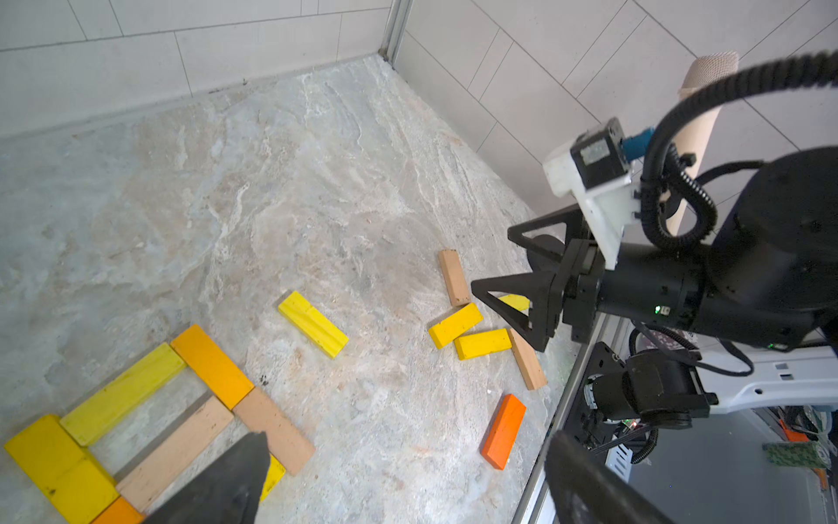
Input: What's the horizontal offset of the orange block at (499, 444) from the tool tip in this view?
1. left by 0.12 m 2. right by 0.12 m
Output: 2. right by 0.12 m
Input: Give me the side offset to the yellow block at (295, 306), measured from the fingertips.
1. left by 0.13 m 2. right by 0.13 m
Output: 1. left by 0.13 m
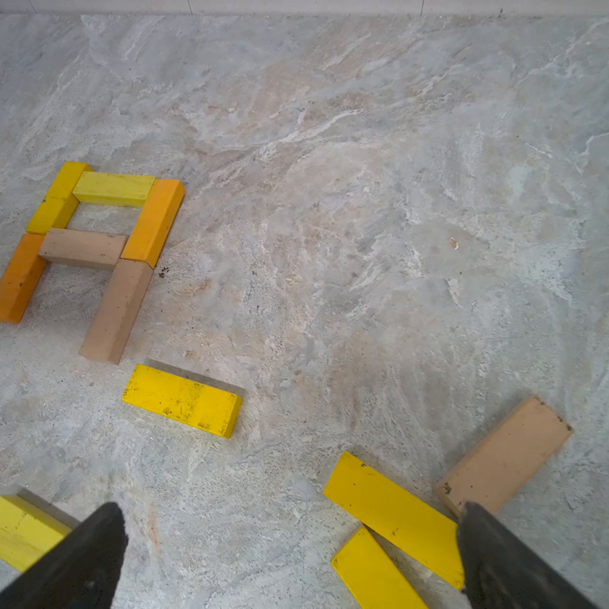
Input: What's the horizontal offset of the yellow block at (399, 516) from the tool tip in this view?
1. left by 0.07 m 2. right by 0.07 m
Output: 2. right by 0.07 m
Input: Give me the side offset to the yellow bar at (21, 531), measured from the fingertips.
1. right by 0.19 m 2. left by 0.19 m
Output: 2. left by 0.19 m
